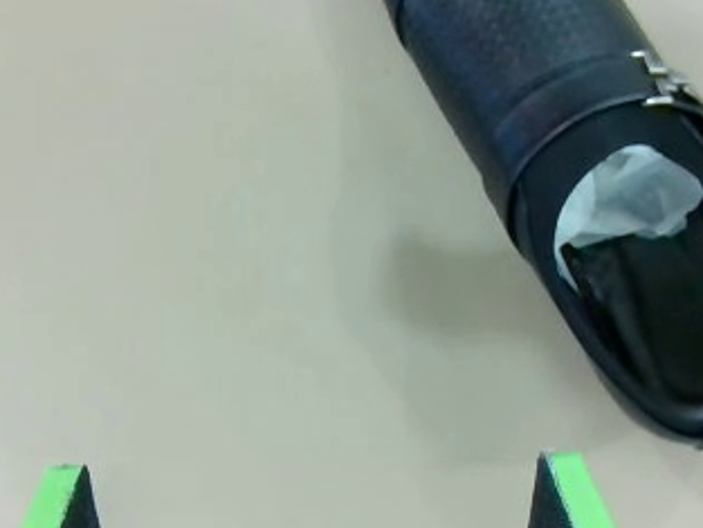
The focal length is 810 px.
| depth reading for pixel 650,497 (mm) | 347 |
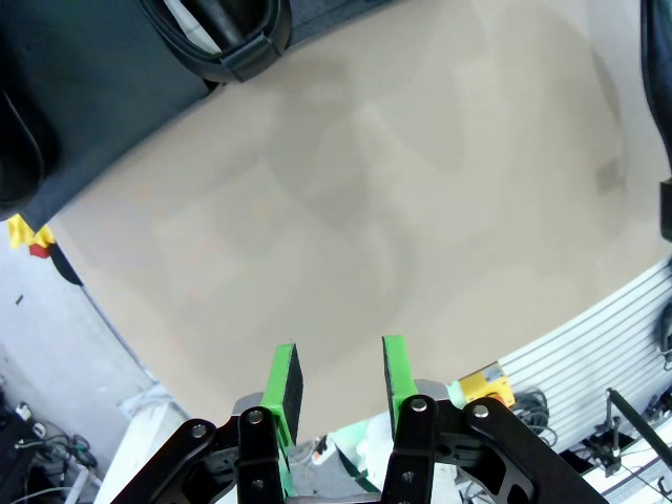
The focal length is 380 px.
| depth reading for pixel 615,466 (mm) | 617 |
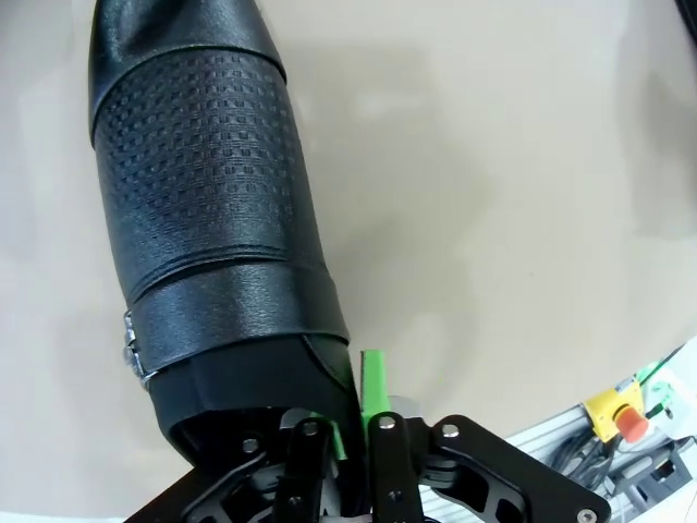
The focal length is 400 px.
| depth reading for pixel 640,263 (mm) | 217 |
